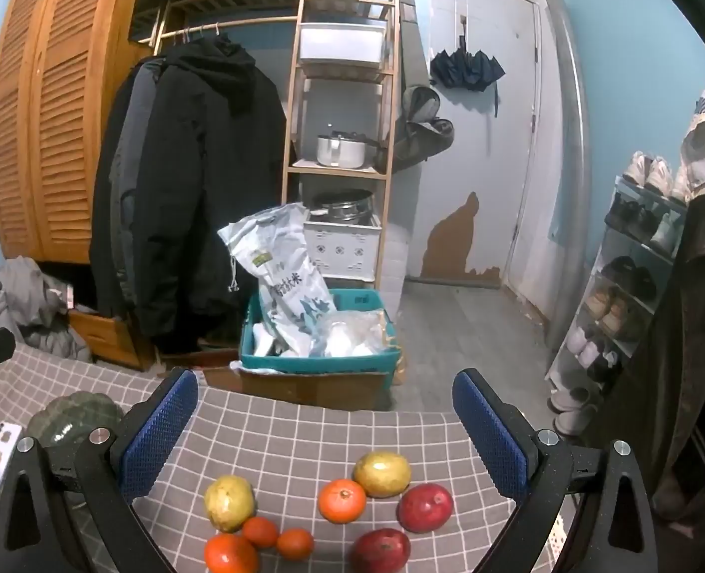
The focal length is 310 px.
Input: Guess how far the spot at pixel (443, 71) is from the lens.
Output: approx. 1.22 m
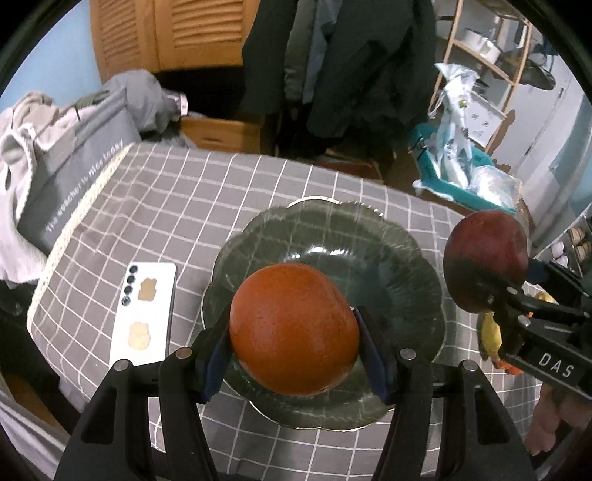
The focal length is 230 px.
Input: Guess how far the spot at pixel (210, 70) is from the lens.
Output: approx. 0.60 m
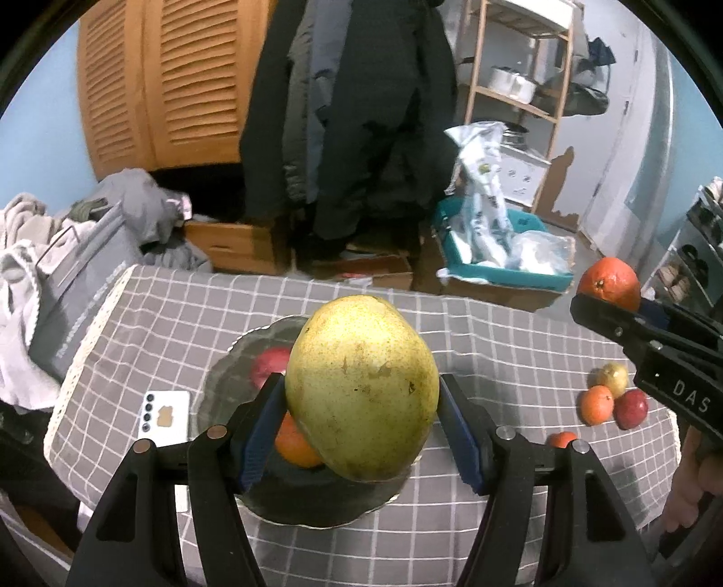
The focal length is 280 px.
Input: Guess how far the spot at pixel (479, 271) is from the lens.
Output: approx. 0.53 m
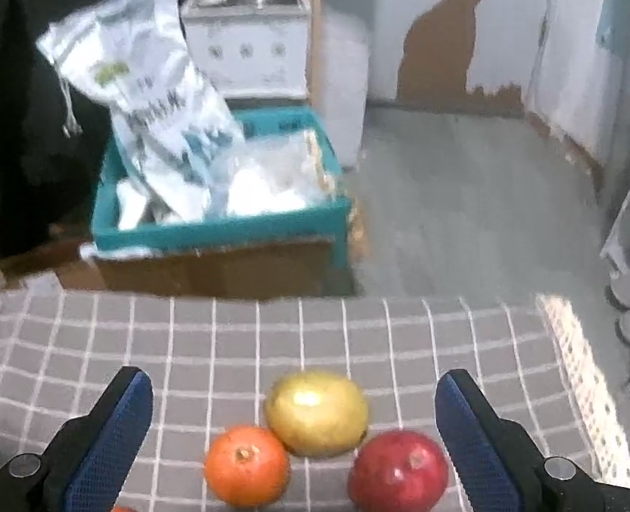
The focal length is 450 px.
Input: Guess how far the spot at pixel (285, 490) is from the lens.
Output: approx. 0.32 m
